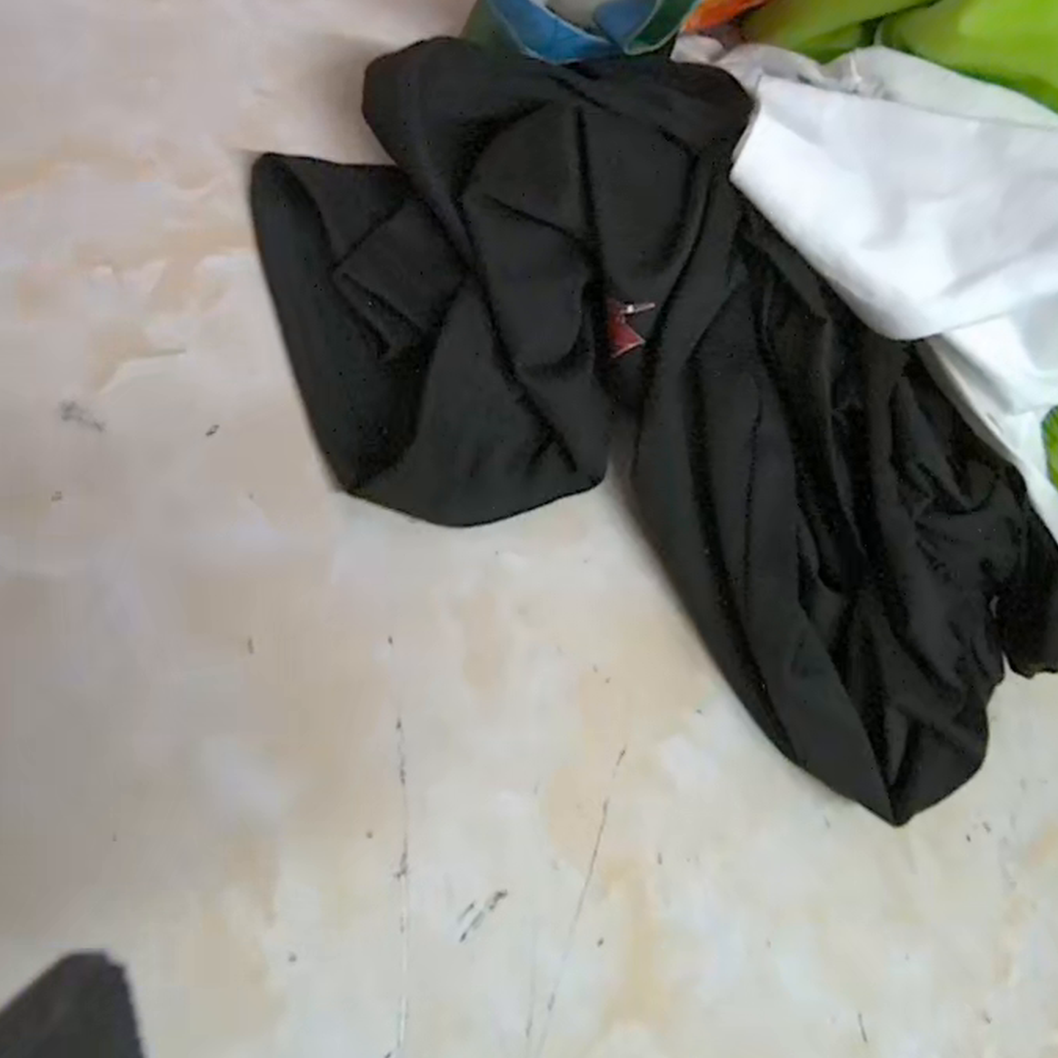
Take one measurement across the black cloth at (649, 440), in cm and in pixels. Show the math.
Physical size ≈ 27.2 cm
Edge pixels: (379, 60), (914, 812)
Apparent size = √((914 − 379)² + (812 − 60)²) = 923 px
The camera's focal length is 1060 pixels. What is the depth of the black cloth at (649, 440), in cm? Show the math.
Distance = focal length × physical size / apparent size = 1060 × 27.2 / 923 = 31.2 cm
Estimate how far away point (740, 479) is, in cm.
33.0
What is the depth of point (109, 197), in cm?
29.8
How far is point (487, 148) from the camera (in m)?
0.330
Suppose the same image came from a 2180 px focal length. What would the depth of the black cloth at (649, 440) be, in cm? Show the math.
Distance = focal length × physical size / apparent size = 2180 × 27.2 / 923 = 64.2 cm
